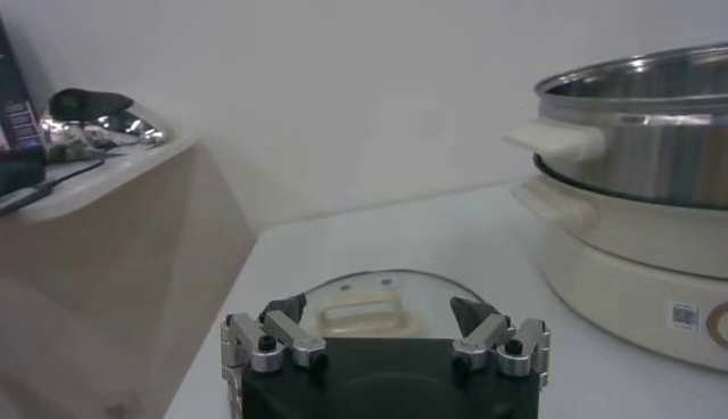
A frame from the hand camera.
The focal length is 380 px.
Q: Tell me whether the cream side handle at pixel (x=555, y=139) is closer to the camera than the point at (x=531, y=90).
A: yes
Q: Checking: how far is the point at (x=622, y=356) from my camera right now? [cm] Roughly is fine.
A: 33 cm
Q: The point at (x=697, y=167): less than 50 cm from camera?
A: yes
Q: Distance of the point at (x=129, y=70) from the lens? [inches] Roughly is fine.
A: 25 in
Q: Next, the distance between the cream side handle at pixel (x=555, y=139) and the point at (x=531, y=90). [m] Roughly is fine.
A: 0.41 m
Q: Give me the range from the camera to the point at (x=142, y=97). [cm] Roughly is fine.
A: 65 cm
